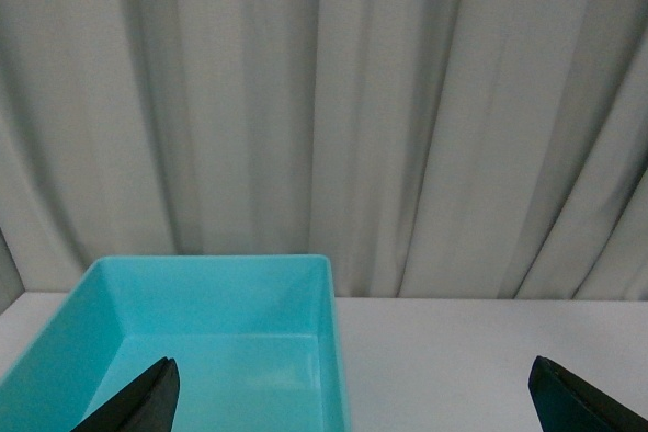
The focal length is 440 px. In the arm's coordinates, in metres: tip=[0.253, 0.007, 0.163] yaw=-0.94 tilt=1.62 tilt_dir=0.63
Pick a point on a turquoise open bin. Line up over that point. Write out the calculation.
Turquoise open bin: pixel (112, 330)
Spot straight below the gripper: below the image
Error right in the image: about -0.213 m
Error up in the image: about 0.304 m
Image right, in the arm's axes = (cos(yaw), sin(yaw)) = (cos(-0.94), sin(-0.94)) = (0.590, -0.808)
Image up, in the arm's axes = (-sin(yaw), cos(yaw)) = (0.808, 0.590)
Move = error right * image right + error up * image up = -0.213 * (0.590, -0.808) + 0.304 * (0.808, 0.590) = (0.120, 0.351) m
New position = tip + move = (0.253, 0.007) + (0.120, 0.351) = (0.373, 0.358) m
Distance to move = sqrt(0.120^2 + 0.351^2) = 0.371 m
Lined up before moving (within 0.02 m)? 0.371 >= 0.02, so no
